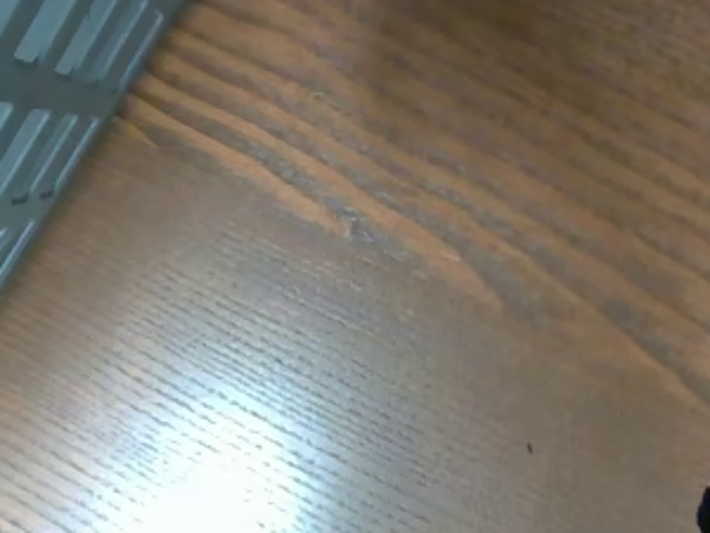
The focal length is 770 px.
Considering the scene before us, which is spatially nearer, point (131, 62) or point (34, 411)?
point (131, 62)

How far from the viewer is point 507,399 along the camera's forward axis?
27.8 centimetres

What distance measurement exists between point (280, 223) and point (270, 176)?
1.7cm

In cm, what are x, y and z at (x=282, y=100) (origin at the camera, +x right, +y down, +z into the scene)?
(-2.6, -6.0, 27.4)

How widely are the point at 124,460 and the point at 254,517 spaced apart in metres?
0.053

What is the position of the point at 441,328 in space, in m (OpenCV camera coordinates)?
(0.030, 0.022, 0.277)

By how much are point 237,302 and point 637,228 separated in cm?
14.4

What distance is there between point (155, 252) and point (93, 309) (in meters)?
0.032

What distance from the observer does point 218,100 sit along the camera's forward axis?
0.902 feet

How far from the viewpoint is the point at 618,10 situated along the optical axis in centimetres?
26.6

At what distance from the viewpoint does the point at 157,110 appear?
0.276 m

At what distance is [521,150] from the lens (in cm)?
27.1

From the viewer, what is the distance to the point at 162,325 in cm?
28.2

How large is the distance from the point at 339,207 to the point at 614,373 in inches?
4.44

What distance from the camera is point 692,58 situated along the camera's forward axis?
0.873 feet

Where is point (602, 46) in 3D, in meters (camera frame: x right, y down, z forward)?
(0.086, -0.077, 0.267)

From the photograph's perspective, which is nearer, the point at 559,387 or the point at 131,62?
the point at 131,62

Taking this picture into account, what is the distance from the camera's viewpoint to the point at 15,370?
28.6 centimetres

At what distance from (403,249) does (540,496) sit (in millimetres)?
100

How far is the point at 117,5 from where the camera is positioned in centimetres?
18.5

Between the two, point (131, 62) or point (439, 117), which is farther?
point (439, 117)
